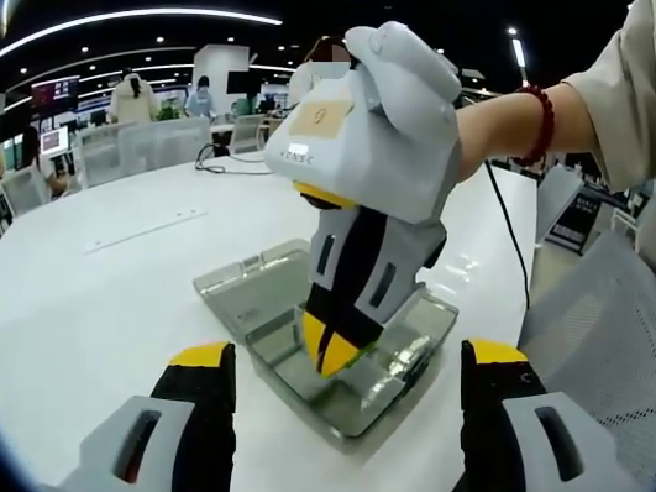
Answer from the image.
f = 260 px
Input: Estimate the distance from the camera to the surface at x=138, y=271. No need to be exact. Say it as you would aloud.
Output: Twelve inches
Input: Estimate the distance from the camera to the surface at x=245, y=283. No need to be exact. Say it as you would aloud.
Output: Eleven inches
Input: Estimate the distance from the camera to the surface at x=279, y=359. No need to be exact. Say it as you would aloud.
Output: Nine inches
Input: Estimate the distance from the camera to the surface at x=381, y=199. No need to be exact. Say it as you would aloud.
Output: Four inches
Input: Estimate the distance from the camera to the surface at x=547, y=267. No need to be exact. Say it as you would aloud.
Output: Seventy inches
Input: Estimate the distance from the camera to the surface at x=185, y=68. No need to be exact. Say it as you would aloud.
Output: One hundred sixty-three inches
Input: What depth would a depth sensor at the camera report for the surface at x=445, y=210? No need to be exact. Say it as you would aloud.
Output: Twenty-four inches
